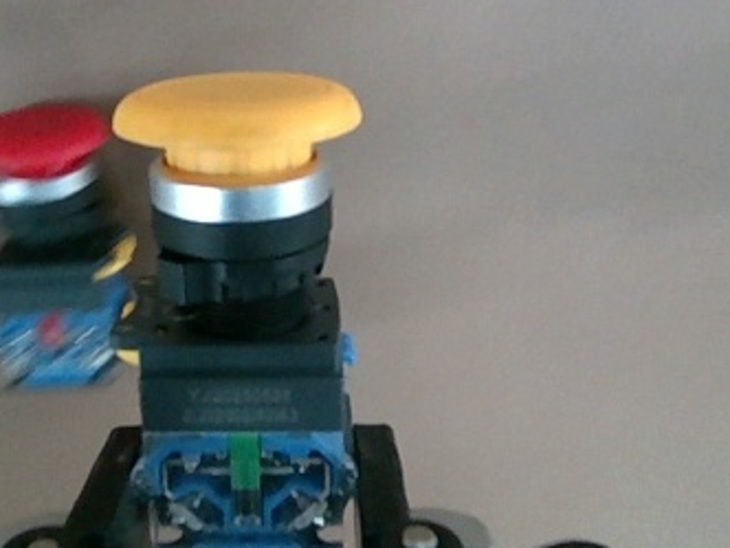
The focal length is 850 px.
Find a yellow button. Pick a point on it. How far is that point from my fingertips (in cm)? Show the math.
Where the fingertips would meet: at (250, 469), depth ≈ 16.4 cm
Yellow button: at (236, 124), depth ≈ 13.7 cm
Forward = object depth − fingertip depth = 13.7 − 16.4 = -2.7 cm
Right of the fingertips ≈ 0.0 cm
Down from the fingertips ≈ -6.5 cm
Distance = √(forward² + right² + down²) = √((-2.7)² + 0.0² + (-6.5)²) = 7.0 cm
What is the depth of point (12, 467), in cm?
29.0
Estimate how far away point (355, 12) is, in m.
0.241
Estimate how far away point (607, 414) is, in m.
0.284
